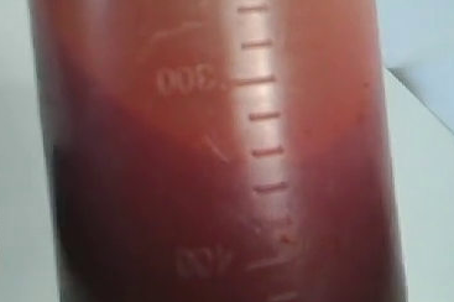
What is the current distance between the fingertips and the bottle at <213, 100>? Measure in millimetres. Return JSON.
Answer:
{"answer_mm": 51}
